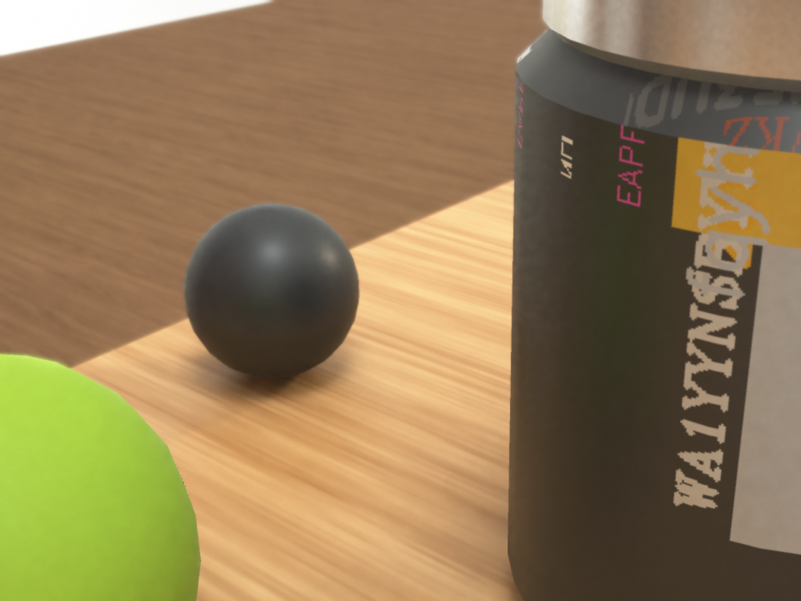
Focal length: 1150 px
### Which of the ball located at [271, 290] and the spot at pixel [52, 356] is at the greater distance from the camera?
spot at pixel [52, 356]

### How much farther from the viewer is the spot at pixel [181, 300] than the spot at pixel [210, 325], in feet? Leave out the unit.
7.1

### Which is nearer in depth, the spot at pixel [55, 54] or the spot at pixel [264, 196]?
spot at pixel [264, 196]

### What's the z-distance of the spot at pixel [360, 311] from the camera, in feet? Leave out the unit.
1.0

### How far back from the lens is the spot at pixel [744, 125], in feet? Leave out the unit.
0.4

